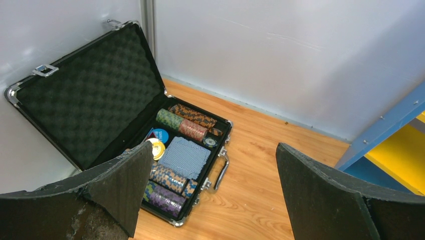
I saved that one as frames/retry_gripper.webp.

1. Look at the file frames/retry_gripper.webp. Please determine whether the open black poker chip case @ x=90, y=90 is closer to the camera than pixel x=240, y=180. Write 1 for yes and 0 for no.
1
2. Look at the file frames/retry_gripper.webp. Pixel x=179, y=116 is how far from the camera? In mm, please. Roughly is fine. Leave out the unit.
582
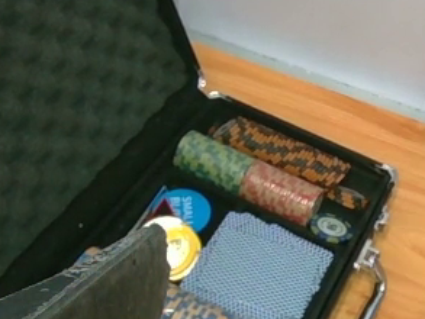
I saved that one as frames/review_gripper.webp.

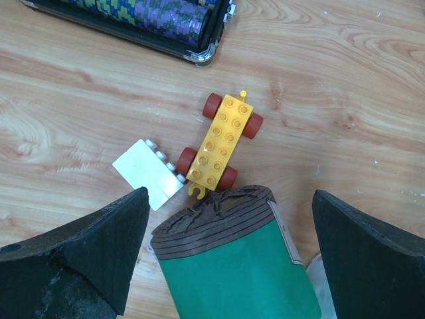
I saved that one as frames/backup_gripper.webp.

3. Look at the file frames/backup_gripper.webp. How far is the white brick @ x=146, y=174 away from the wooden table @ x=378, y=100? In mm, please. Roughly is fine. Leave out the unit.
275
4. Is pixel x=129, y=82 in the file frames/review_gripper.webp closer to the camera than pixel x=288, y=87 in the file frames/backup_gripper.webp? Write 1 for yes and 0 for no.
0
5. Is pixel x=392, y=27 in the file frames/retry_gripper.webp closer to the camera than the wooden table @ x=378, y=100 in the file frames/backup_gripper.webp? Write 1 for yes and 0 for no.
0
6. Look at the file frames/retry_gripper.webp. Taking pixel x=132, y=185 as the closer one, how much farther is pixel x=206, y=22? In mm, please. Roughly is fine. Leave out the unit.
468
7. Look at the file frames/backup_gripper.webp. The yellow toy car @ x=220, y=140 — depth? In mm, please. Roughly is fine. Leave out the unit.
293
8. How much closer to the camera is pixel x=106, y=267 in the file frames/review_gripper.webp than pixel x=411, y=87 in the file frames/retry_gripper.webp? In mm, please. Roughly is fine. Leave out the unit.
406
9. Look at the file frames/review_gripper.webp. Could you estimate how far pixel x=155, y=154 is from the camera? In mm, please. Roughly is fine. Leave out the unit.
587
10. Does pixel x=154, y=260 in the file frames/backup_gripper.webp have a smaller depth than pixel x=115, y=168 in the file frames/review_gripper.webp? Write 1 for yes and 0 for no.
1
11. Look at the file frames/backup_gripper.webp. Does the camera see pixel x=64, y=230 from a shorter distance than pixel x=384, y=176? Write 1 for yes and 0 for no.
1
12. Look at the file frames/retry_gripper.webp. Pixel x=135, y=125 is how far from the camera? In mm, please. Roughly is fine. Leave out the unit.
535
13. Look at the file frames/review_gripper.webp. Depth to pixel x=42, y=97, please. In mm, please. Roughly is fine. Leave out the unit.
513
